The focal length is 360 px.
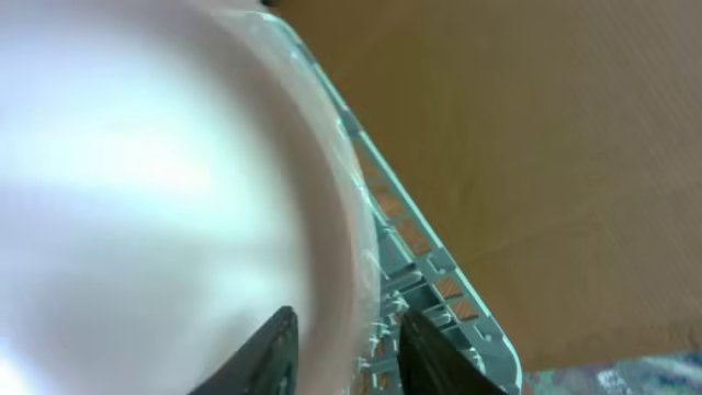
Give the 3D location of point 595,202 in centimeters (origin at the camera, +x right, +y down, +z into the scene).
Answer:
(32.6, 0.8, 46.5)

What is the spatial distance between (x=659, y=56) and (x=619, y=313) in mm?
333

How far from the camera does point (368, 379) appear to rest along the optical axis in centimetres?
34.8

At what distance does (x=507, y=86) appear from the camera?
0.477m

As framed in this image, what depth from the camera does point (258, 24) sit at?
385mm

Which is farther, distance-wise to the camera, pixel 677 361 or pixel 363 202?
pixel 677 361

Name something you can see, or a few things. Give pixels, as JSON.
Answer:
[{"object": "pale pink plate", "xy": [133, 165]}]

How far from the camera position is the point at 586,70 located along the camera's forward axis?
0.427 metres

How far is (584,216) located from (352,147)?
0.329m

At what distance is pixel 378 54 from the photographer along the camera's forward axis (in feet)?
1.824

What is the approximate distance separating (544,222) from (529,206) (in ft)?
0.098

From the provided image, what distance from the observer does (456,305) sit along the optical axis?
0.414m

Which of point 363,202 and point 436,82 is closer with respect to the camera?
point 363,202

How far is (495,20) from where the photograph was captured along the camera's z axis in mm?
460

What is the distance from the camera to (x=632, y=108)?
0.416 m

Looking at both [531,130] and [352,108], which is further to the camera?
[352,108]

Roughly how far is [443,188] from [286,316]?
1.679ft

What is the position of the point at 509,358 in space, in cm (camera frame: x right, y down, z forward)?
(18.1, 18.2, 39.7)
